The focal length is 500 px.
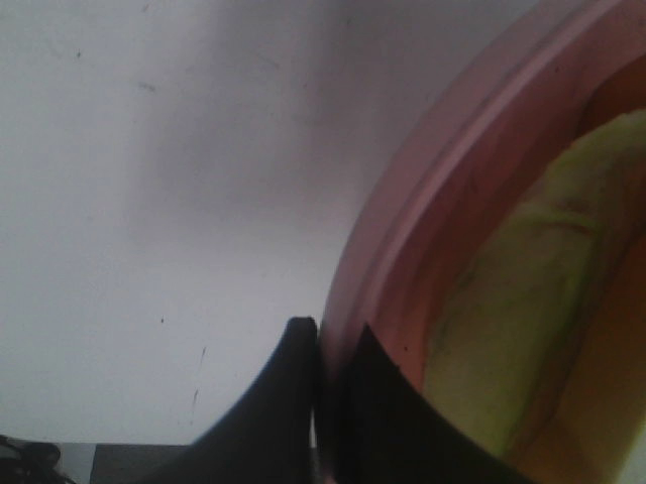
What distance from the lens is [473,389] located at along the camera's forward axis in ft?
0.421

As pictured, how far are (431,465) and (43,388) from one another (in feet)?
0.653

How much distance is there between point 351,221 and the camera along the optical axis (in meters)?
0.217

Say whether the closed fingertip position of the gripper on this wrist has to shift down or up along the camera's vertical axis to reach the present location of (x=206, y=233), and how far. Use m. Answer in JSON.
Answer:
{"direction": "up", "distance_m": 0.027}

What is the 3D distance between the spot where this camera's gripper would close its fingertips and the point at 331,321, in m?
0.021

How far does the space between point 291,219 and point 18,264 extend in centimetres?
10.2

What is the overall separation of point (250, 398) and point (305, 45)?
0.453 ft

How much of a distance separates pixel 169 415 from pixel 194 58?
158 millimetres

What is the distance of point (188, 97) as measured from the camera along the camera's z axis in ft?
0.588

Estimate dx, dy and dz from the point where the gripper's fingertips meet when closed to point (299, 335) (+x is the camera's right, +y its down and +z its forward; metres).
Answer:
(-0.005, -0.008, -0.017)

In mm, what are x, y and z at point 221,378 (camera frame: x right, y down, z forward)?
(-46, 71, 231)

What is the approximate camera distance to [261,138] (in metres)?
0.192

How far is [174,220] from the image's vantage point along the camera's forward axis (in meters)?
0.195

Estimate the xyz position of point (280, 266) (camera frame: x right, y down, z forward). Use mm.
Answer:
(-18, 19, 216)

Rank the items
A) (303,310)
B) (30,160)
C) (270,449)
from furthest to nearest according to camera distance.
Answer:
(303,310) > (30,160) > (270,449)

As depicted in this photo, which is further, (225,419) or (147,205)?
(147,205)

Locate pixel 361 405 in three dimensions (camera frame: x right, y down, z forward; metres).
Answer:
(0.006, 0.029, 0.079)

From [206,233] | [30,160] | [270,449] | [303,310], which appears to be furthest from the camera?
[303,310]

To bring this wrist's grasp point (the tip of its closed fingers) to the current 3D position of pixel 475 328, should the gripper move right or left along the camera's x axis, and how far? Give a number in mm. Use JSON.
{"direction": "right", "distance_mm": 38}

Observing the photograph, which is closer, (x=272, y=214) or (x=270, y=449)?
(x=270, y=449)

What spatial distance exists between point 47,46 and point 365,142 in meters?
0.116

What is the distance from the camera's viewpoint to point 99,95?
6.75 inches

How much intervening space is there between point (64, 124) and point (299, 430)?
14.4 cm

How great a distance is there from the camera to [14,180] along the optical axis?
17.5 centimetres

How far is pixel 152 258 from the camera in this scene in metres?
0.199

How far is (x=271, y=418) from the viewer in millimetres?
75

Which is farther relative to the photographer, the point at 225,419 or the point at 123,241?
the point at 123,241
